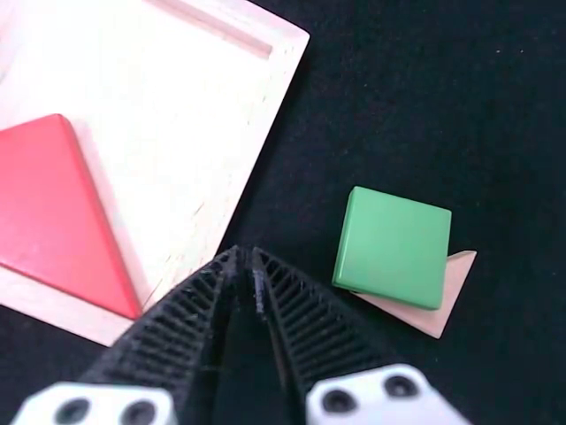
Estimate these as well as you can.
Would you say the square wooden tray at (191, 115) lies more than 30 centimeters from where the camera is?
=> nope
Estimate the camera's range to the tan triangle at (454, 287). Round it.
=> It's 14 centimeters away.
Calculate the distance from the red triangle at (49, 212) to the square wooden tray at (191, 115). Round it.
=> I'd say 5 centimeters.
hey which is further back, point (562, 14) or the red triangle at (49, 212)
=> Probably point (562, 14).
